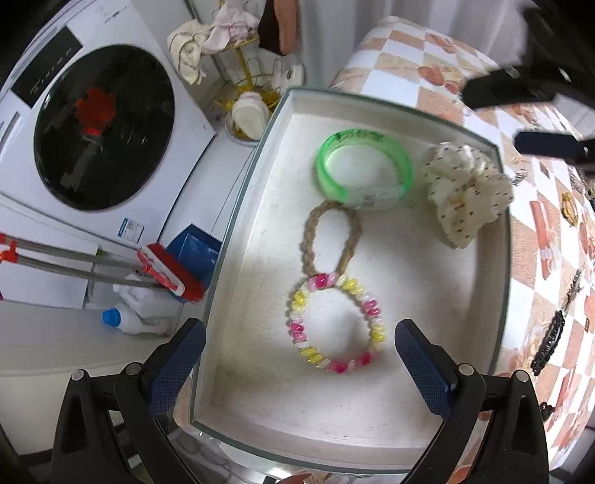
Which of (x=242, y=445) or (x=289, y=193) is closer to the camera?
(x=242, y=445)

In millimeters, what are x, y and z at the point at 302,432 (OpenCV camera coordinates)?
(2, 144, 144)

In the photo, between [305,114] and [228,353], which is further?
[305,114]

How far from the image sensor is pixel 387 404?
0.466 feet

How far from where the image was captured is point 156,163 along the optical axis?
24.86 inches

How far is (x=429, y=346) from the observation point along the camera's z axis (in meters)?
0.08

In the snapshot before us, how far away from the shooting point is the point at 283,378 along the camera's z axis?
0.507 feet

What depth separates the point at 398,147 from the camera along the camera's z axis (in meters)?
0.16

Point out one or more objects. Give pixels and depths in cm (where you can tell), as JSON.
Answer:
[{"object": "dark hair clip", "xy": [550, 342]}, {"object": "tray", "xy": [238, 209], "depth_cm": 15.1}]

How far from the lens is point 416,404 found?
0.14 metres

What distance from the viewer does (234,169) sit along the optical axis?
2.831 feet

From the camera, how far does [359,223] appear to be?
169 mm

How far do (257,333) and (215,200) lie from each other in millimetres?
788

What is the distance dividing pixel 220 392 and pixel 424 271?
19.1 cm

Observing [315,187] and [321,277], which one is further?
[315,187]

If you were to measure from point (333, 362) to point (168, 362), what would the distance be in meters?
0.12

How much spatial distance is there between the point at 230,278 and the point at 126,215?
2.297 feet

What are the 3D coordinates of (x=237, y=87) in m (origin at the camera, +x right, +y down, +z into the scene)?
(-0.306, -0.819, 0.880)
